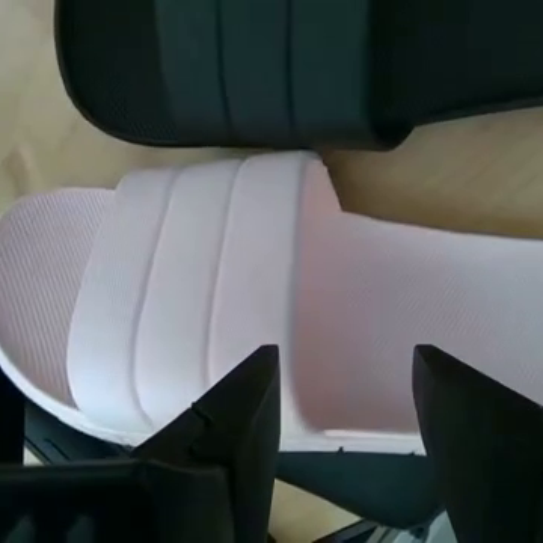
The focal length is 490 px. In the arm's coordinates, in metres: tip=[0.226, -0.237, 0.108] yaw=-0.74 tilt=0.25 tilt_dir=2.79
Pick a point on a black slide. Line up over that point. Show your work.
Black slide: pixel (279, 74)
Where the gripper would land: (374, 265)
Error right in the picture ≈ -0.031 m
Error up in the picture ≈ 0.057 m
Picture right, in the arm's axes = (cos(yaw), sin(yaw)) = (cos(-0.74), sin(-0.74)) = (0.738, -0.674)
Picture up, in the arm's axes = (-sin(yaw), cos(yaw)) = (0.674, 0.738)
Move = error right × picture right + error up × picture up = -0.031 × (0.738, -0.674) + 0.057 × (0.674, 0.738) = (0.016, 0.063) m
New position = tip + move = (0.226, -0.237) + (0.016, 0.063) = (0.242, -0.174) m
Distance to move = √(0.016² + 0.063²) = 0.065 m
Already lined up (within 0.02 m)? 0.065 ≥ 0.02, so no
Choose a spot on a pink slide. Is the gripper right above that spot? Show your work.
Pink slide: pixel (153, 276)
Where the gripper would land: (374, 265)
Error right in the picture ≈ -0.067 m
Error up in the picture ≈ -0.001 m
Picture right, in the arm's axes = (cos(yaw), sin(yaw)) = (cos(-0.74), sin(-0.74)) = (0.738, -0.674)
Picture up, in the arm's axes = (-sin(yaw), cos(yaw)) = (0.674, 0.738)
Move = error right × picture right + error up × picture up = -0.067 × (0.738, -0.674) + (-0.001) × (0.674, 0.738) = (-0.050, 0.044) m
New position = tip + move = (0.226, -0.237) + (-0.050, 0.044) = (0.176, -0.193) m
Distance to move = √((-0.050)² + 0.044²) = 0.067 m
Lined up (within 0.02 m)? 0.067 ≥ 0.02, so no
